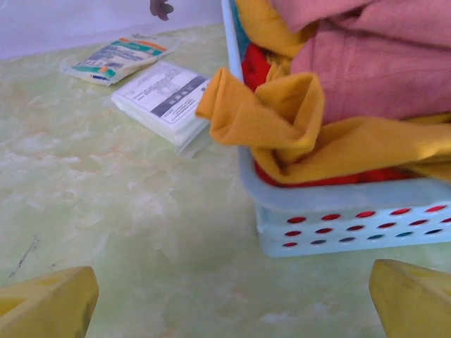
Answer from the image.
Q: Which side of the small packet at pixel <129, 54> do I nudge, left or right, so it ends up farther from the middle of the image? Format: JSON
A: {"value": "right"}
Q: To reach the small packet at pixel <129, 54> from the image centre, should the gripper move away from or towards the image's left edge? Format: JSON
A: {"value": "towards"}
